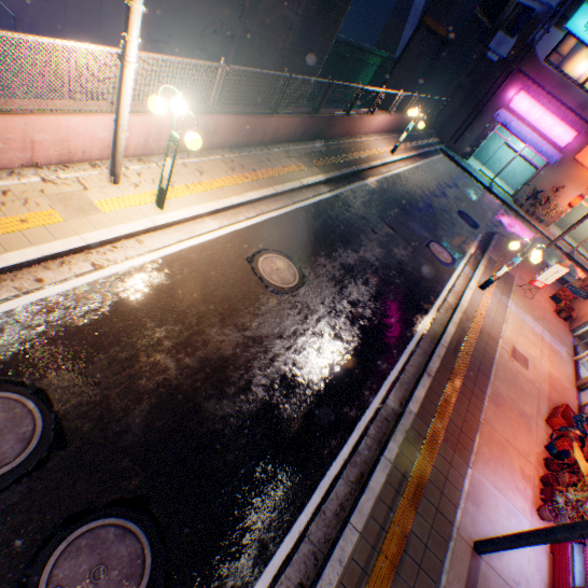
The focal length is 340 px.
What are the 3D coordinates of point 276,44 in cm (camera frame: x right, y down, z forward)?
(-55, -817, 1167)

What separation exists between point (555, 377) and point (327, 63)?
116ft

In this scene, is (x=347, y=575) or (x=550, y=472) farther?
(x=550, y=472)

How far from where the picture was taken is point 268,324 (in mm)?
7086

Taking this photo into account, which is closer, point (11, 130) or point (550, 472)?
point (11, 130)

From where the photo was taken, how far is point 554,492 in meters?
6.89

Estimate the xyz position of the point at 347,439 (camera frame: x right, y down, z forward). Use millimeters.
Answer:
(982, 2669, 6150)

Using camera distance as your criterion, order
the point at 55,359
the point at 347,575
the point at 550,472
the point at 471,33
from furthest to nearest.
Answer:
the point at 471,33 → the point at 550,472 → the point at 55,359 → the point at 347,575

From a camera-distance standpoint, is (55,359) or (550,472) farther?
(550,472)

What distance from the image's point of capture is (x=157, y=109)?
238 inches

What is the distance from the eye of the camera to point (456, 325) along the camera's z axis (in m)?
9.99

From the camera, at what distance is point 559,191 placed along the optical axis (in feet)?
75.6

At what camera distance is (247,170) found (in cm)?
1019

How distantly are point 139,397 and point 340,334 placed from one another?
4376 millimetres

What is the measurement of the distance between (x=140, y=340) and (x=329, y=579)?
14.4 ft

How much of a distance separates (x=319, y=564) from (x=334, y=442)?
1806 mm

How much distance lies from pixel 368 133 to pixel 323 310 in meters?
13.4

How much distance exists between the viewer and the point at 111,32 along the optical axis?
16902mm

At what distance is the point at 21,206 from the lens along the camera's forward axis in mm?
6066

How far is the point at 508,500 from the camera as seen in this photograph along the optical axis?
6.63m

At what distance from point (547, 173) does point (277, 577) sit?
28.3 m

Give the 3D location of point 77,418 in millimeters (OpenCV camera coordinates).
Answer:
(-2834, 1641, 4598)

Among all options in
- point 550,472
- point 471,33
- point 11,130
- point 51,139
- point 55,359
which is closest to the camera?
point 55,359
